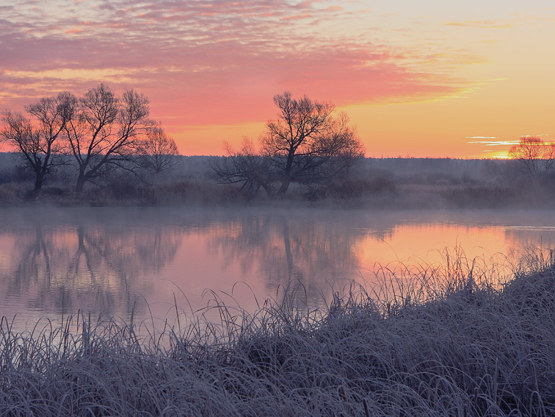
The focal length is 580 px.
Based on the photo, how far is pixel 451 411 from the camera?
435 centimetres

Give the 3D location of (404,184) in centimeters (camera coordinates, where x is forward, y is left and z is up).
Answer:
(6195, -1365, 261)

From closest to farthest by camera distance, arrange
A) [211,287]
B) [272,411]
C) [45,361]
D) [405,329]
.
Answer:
[272,411] < [45,361] < [405,329] < [211,287]

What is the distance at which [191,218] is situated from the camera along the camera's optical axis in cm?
2809

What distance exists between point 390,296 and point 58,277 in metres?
7.29

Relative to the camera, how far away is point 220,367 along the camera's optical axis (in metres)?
4.89

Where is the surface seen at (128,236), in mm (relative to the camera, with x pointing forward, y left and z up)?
(20186, 5162, -970)

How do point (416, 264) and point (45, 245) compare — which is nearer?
point (416, 264)

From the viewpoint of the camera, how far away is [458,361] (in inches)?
209

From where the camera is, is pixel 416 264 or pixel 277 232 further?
pixel 277 232

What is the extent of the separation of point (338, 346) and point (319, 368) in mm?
276

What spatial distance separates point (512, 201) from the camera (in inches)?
1396

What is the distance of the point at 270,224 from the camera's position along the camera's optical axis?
25.3 meters

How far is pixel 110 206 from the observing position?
35.5 meters

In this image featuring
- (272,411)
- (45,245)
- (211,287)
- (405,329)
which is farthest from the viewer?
(45,245)

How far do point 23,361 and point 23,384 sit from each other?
0.28 metres

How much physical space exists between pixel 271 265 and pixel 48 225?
14.1 m

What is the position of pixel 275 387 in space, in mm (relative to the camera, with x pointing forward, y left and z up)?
(4318, 13, -1334)

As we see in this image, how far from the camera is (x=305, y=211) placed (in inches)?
1309

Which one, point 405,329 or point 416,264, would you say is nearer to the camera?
point 405,329

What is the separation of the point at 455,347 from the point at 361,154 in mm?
35321

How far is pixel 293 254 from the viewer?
52.9 feet

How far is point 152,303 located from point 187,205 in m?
26.8
